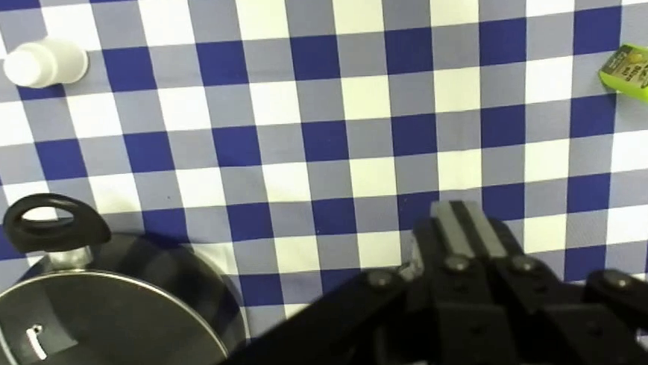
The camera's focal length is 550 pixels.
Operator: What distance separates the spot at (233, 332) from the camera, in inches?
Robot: 21.9 in
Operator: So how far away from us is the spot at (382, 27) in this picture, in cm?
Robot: 50.2 cm
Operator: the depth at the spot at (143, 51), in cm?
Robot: 52.2 cm
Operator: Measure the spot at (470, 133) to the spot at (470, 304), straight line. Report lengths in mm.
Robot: 448 mm
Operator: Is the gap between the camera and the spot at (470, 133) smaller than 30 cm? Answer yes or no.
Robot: No
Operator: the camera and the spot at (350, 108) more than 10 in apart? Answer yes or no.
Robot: Yes
